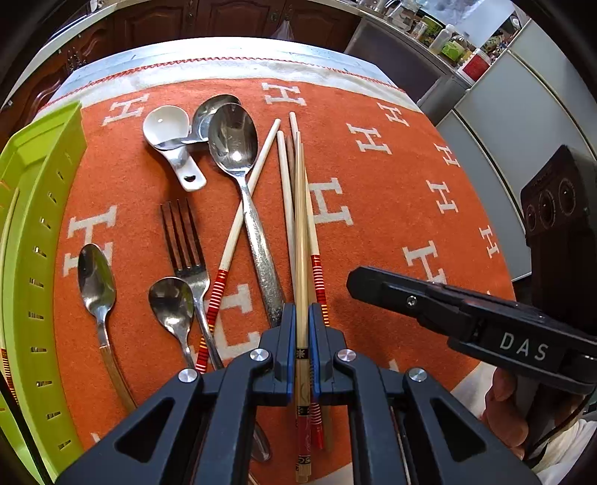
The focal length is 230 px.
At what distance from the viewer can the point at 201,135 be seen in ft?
0.47

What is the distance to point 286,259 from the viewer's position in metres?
0.14

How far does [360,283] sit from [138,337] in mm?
131

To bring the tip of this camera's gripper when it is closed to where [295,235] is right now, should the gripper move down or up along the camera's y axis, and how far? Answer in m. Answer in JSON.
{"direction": "up", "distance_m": 0.045}

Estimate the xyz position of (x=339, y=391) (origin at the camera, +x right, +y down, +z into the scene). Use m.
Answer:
(0.014, 0.046, 0.065)

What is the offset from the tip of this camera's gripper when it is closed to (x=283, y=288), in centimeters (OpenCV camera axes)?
(-0.8, -1.4, 0.8)

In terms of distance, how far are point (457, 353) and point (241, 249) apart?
20.7 centimetres

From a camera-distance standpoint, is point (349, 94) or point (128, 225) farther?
point (349, 94)

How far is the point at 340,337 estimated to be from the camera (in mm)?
91

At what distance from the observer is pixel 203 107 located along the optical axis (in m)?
0.16

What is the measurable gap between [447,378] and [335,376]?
0.16 meters

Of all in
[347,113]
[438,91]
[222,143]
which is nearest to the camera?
[222,143]

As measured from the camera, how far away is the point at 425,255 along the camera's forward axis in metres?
0.18

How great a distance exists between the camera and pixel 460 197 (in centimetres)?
24.8

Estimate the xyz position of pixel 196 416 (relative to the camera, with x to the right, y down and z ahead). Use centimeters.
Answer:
(-3.2, 5.1, 5.3)

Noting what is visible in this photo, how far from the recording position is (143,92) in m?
0.16

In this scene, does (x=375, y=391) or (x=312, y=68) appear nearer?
(x=375, y=391)

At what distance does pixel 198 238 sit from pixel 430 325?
0.447 feet

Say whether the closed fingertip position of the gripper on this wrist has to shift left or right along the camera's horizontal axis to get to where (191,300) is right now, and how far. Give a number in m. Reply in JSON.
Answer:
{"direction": "left", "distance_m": 0.057}

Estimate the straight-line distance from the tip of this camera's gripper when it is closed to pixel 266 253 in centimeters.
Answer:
4.0

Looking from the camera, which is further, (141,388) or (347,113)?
(347,113)

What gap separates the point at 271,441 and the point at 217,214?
0.481ft

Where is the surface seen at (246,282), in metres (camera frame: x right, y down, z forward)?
(-0.030, 0.017, 0.133)

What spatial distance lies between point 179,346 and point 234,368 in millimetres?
60

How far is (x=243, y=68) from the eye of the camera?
0.708 ft

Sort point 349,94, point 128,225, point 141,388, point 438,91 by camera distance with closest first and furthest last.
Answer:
point 141,388
point 128,225
point 349,94
point 438,91

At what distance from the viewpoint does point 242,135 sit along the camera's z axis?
0.15 m
